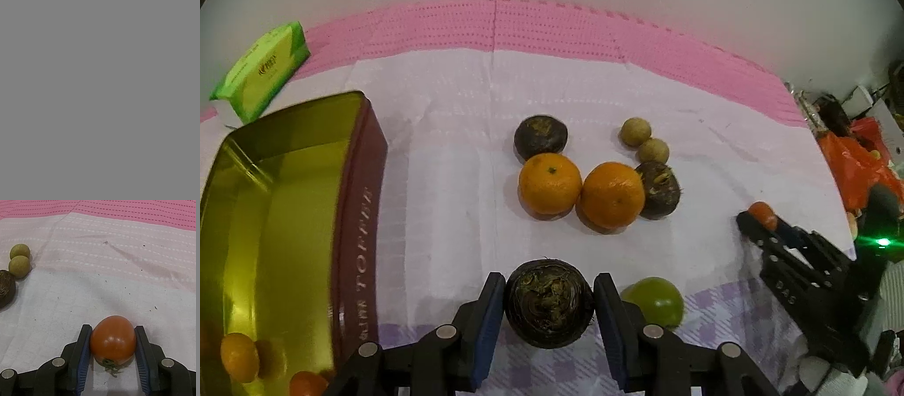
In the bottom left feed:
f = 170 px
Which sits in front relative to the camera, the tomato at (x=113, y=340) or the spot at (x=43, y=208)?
tomato at (x=113, y=340)
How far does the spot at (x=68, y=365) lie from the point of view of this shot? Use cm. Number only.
8.2
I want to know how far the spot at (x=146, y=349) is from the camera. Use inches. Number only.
3.5
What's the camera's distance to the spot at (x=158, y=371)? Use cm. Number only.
7.5
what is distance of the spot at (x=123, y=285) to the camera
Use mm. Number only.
152
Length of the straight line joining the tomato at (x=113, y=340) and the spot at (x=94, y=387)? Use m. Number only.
0.039
